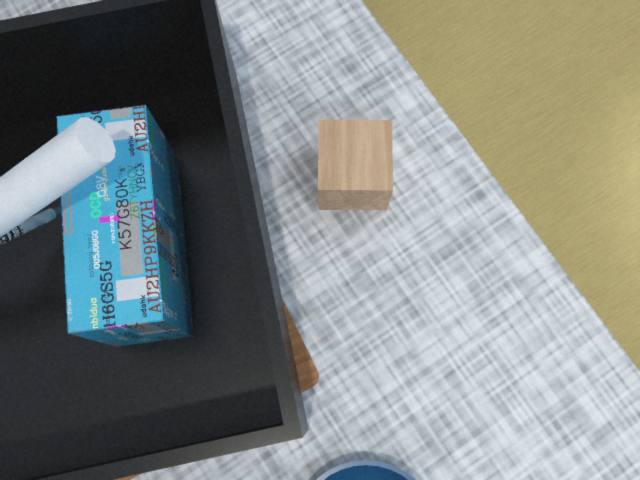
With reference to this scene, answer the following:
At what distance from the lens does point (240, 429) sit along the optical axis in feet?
1.532

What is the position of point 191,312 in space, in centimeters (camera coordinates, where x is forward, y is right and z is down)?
(48.3, -8.7, 4.9)

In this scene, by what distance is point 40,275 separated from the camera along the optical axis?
0.491 m

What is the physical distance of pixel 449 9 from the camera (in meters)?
1.308

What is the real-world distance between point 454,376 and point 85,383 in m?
0.246

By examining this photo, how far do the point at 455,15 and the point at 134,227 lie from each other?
105.1 cm

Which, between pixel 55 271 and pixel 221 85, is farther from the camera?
pixel 55 271

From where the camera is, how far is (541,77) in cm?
127.6

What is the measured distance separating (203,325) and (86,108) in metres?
0.179

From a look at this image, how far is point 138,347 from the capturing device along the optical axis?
0.480 metres

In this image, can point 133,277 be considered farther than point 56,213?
No

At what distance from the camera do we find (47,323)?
1.588 feet

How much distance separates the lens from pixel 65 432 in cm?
46.8

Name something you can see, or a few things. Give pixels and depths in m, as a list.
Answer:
- box (127, 238): 0.401 m

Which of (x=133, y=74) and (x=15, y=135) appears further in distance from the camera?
(x=15, y=135)

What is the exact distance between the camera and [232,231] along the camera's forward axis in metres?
0.497

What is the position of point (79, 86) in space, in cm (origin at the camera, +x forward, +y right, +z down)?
(48.1, -16.2, -10.3)

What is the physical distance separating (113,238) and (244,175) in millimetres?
84
